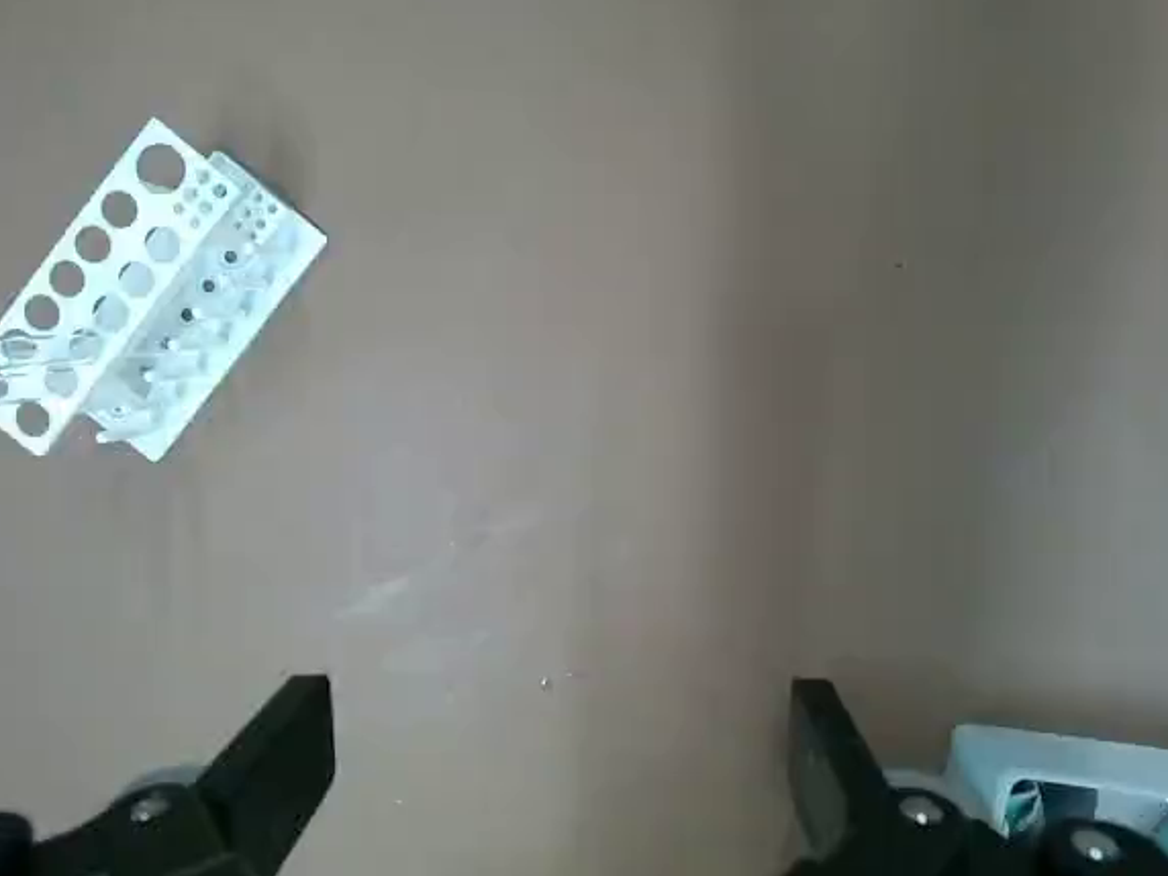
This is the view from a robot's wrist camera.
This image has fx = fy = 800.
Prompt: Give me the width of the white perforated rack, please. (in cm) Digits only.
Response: 14.1

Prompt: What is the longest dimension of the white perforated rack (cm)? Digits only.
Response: 24.0

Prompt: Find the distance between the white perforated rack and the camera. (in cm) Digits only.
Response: 49.5

